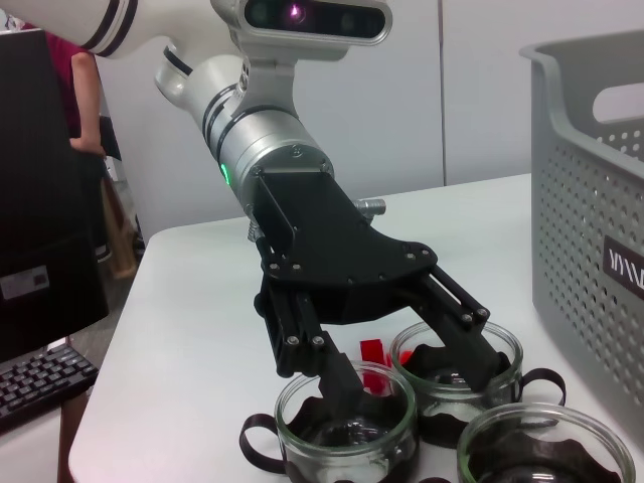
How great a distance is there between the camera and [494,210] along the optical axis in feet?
2.16

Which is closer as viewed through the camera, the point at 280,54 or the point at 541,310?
the point at 280,54

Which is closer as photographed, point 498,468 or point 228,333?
point 498,468

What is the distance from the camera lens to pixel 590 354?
1.198 feet

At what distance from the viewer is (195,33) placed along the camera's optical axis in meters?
0.41

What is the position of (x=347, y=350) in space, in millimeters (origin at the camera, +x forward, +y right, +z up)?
(448, 15, -78)

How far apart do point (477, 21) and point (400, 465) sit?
21.85 inches

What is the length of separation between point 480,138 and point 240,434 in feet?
1.74

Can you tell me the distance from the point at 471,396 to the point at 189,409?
0.19 metres

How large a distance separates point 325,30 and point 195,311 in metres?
0.29

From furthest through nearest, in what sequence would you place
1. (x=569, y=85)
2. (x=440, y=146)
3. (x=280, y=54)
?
(x=440, y=146)
(x=569, y=85)
(x=280, y=54)

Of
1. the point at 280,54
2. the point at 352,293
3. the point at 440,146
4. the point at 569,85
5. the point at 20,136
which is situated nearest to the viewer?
the point at 352,293

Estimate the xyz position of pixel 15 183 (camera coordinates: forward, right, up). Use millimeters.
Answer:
(637, -323, 64)

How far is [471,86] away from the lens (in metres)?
0.73

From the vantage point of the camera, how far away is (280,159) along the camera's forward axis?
350 millimetres

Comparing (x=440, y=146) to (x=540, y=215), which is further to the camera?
(x=440, y=146)

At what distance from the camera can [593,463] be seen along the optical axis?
0.29 m

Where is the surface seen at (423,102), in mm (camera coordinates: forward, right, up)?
(734, 114, 172)

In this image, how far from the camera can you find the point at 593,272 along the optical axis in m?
0.34

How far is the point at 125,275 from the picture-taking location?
2.32m

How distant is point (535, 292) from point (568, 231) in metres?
0.09

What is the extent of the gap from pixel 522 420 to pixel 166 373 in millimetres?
260

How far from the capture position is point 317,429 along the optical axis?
1.133ft
